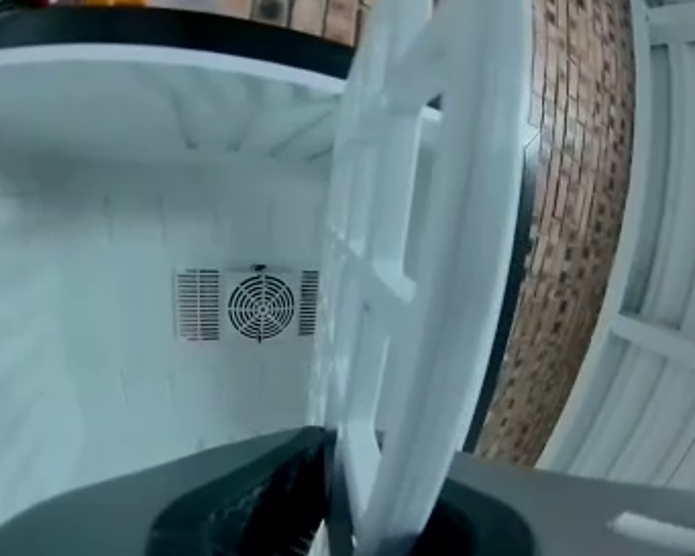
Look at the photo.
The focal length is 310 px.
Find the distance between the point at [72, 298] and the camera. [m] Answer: 0.262 m
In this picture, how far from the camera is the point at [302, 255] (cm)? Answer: 36.2 cm
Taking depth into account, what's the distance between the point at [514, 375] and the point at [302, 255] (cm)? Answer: 90.7 cm
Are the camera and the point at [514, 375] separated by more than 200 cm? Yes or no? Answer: no
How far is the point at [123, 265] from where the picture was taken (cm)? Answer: 28.1 cm
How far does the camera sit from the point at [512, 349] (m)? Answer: 0.878 m
